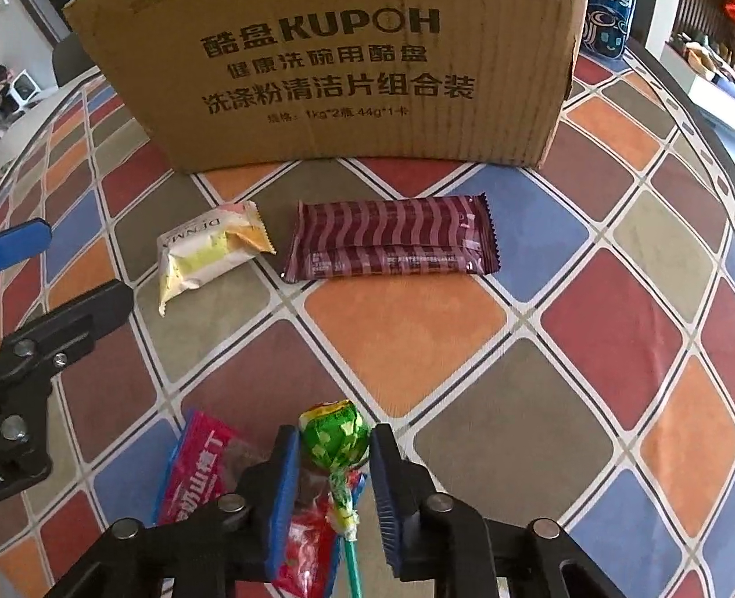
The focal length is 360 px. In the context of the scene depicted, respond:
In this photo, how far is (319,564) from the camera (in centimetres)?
9.9

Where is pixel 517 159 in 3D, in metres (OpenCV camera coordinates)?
(0.083, -0.077, 0.175)

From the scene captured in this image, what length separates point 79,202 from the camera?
229mm

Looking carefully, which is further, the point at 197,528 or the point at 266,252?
the point at 266,252

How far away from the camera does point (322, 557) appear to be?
0.10 meters

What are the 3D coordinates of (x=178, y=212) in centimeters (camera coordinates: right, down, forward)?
(-11.6, -5.7, 19.8)

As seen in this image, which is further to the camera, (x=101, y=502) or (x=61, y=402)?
(x=61, y=402)

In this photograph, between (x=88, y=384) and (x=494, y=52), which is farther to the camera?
(x=88, y=384)

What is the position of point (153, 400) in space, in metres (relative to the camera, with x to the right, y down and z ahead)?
(-0.103, 0.047, 0.145)

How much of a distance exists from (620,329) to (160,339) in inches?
8.85

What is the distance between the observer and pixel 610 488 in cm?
10.8

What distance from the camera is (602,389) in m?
0.13

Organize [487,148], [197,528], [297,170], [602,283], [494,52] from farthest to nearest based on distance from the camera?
[297,170]
[487,148]
[602,283]
[494,52]
[197,528]

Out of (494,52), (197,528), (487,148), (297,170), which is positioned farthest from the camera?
(297,170)

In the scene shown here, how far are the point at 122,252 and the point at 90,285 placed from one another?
32 mm

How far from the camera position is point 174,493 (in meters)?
0.11

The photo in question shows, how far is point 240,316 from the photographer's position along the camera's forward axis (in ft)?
0.52

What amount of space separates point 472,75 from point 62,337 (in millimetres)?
183

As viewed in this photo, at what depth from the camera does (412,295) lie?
154 millimetres

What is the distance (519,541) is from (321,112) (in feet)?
0.61

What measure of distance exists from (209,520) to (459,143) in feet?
0.62

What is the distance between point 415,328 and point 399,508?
0.274ft

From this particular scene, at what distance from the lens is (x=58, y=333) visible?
3.05 inches
